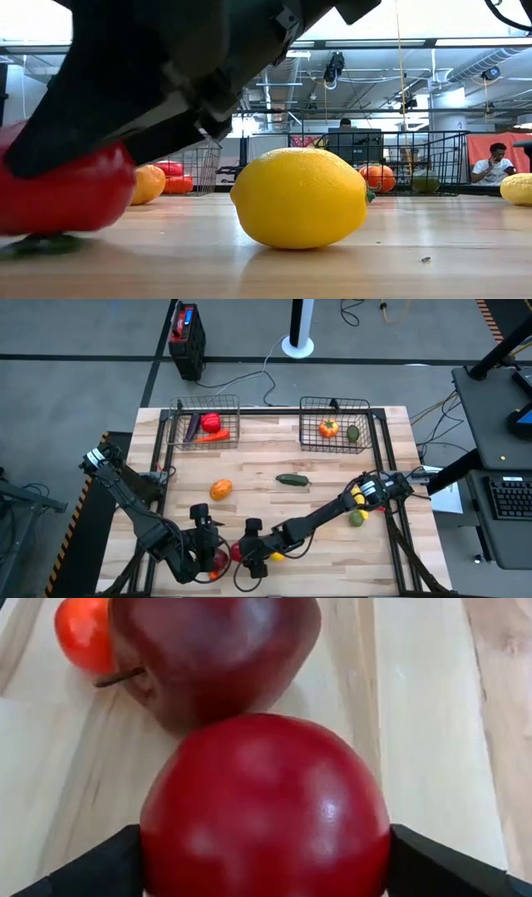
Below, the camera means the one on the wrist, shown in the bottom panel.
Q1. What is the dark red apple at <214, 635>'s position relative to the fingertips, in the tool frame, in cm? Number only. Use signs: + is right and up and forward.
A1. (-1.7, +5.4, +3.2)

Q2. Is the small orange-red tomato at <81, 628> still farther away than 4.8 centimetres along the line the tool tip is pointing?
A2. Yes.

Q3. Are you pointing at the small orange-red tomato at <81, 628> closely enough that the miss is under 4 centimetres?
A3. No.

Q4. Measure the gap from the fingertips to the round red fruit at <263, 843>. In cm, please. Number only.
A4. 2.8

